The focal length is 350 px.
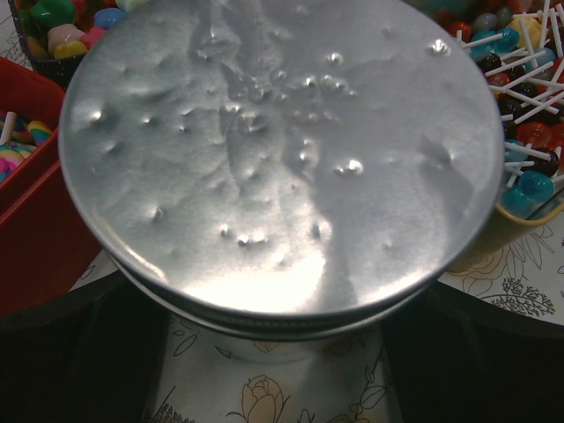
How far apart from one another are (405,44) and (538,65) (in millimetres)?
188

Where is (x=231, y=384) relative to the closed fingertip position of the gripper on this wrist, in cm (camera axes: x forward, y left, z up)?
(-1.7, 1.5, -4.7)

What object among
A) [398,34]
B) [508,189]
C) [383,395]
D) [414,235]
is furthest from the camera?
[508,189]

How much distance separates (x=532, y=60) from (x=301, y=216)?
0.227 m

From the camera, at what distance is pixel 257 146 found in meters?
0.061

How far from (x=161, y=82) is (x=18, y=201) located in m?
0.072

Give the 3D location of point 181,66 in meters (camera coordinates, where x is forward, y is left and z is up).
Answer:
(0.069, 0.019, 0.030)

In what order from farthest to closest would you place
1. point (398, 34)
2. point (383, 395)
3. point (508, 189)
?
point (508, 189) > point (383, 395) > point (398, 34)

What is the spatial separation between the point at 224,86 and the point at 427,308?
0.075 m

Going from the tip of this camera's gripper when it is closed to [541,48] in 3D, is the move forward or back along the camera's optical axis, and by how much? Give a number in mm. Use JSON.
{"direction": "forward", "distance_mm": 58}

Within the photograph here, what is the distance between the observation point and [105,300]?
88mm

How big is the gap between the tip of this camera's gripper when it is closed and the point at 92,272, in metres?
0.078

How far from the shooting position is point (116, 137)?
0.061 meters

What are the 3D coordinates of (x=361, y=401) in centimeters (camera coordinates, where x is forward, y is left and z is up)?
(13.1, -3.3, -7.1)

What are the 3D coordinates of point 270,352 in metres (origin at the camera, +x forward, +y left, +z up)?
(0.137, 0.002, -0.055)

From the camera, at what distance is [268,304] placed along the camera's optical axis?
0.161 ft

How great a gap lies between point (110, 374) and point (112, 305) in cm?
1.8

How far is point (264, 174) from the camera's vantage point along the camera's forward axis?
2.32 inches

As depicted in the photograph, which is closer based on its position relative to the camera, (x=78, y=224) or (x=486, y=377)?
(x=486, y=377)

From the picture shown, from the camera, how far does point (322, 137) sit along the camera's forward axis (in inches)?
2.47

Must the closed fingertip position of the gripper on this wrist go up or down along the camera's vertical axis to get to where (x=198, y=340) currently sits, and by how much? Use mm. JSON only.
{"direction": "down", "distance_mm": 33}

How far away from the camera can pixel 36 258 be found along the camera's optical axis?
0.122 metres

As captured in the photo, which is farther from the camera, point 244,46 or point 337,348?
point 337,348

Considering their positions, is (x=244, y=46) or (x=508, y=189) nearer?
(x=244, y=46)

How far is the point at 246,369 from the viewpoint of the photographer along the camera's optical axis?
135 millimetres

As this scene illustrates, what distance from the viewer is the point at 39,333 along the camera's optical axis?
0.063 metres

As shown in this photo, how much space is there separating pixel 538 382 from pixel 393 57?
6.4 cm
